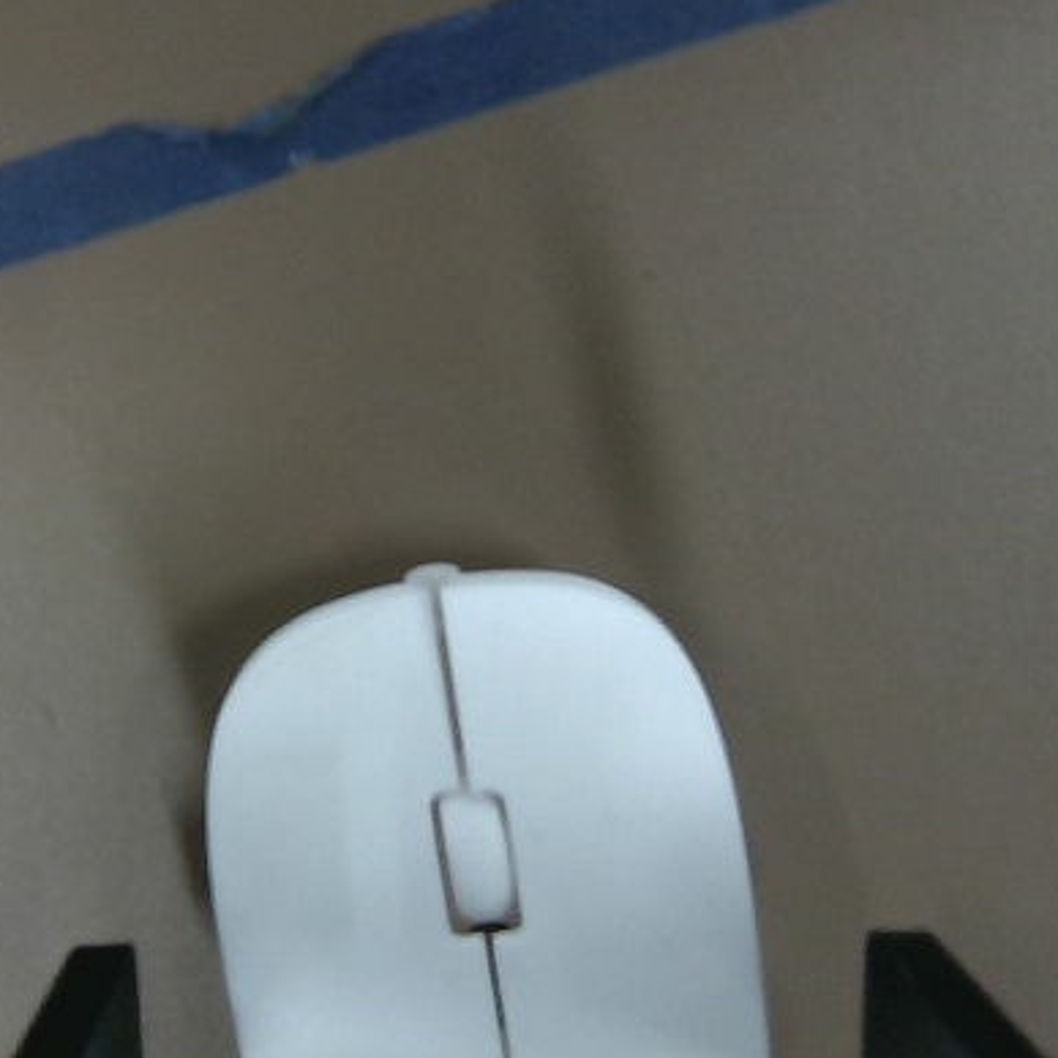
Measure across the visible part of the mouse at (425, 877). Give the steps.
Physical size: about 5.7 cm
Endpoints: (210, 891), (746, 857)
Apparent size = sqrt((746 - 210)^2 + (891 - 857)^2) = 537 px
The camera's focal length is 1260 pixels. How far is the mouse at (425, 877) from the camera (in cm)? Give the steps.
Depth = focal length * physical size / apparent size = 1260 * 5.7 / 537 = 13.4 cm
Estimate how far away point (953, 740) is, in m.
0.153
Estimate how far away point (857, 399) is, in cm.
13.9
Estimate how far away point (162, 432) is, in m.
0.138
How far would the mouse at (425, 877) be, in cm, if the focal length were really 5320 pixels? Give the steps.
Depth = focal length * physical size / apparent size = 5320 * 5.7 / 537 = 56.5 cm
